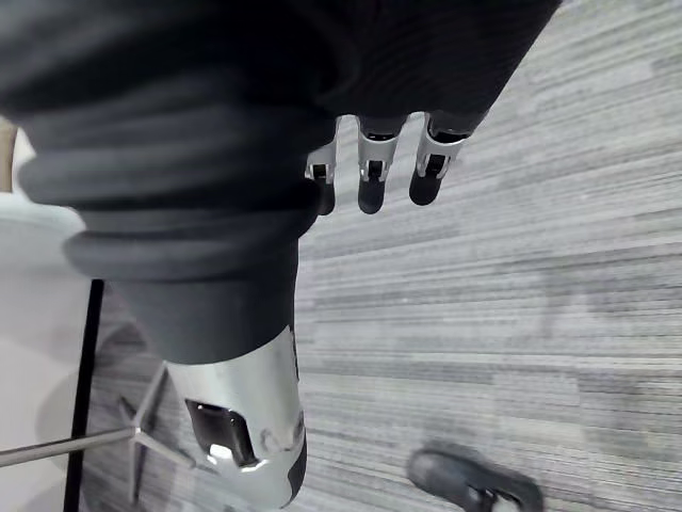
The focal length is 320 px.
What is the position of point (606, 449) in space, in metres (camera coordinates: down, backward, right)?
(0.255, -0.444, 0.385)

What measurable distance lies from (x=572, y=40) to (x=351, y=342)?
0.68m

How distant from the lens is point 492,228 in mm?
569

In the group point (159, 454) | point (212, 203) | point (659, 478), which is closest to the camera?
point (212, 203)

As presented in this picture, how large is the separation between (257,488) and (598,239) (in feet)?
1.99

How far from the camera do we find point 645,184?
1.568ft

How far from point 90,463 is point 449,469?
4.259ft

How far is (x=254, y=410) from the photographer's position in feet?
0.21

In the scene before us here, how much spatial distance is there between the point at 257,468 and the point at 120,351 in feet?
4.58

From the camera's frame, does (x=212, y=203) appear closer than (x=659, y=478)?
Yes

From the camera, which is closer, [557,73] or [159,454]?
[557,73]

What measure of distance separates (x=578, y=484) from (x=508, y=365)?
0.18 metres

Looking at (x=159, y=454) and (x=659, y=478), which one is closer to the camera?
(x=659, y=478)

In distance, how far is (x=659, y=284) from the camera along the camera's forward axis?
1.463 feet

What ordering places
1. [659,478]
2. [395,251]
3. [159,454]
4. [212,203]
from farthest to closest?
[159,454] → [395,251] → [659,478] → [212,203]

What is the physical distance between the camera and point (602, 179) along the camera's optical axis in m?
0.50

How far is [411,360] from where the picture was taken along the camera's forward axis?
23.72 inches

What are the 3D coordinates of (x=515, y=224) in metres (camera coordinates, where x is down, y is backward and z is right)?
(-0.075, -0.553, 0.314)

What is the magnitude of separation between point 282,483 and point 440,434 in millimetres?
569

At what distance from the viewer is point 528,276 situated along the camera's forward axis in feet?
1.74

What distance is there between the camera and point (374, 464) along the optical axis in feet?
1.99

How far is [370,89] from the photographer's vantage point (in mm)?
61

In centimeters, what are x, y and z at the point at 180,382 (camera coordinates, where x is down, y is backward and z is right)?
(2.3, -6.4, -3.0)
